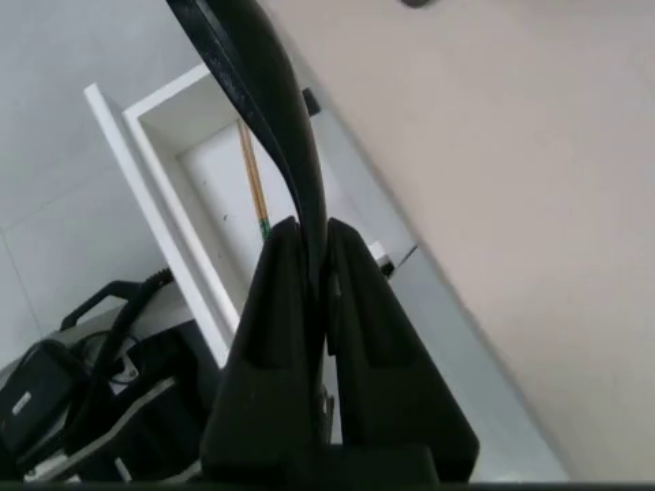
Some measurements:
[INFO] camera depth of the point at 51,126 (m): 1.083
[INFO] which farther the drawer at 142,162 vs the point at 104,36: point at 104,36
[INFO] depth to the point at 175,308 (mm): 767
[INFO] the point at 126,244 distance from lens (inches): 40.2
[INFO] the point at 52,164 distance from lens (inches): 42.0
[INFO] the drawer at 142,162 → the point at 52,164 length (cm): 72.8
